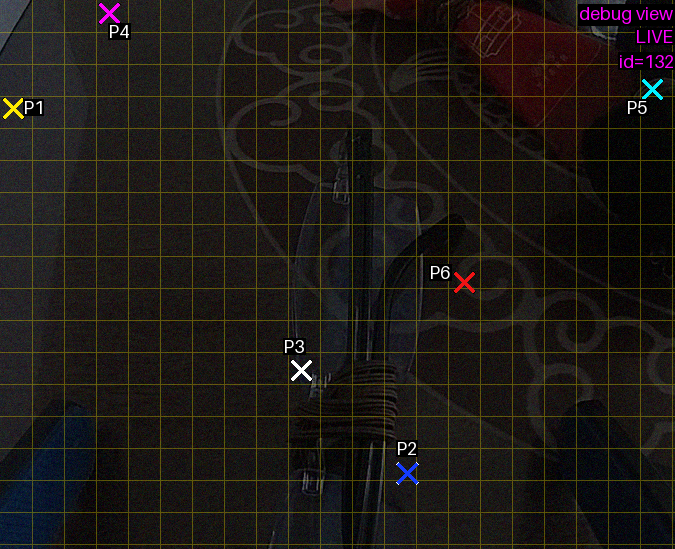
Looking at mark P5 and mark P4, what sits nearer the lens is mark P5.
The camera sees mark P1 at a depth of 18.0cm.
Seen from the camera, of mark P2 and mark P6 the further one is mark P6.
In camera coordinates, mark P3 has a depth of 12.8cm.
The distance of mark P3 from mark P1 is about 15.4cm.
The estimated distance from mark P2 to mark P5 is 12.6cm.
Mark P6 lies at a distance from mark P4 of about 19.8cm.
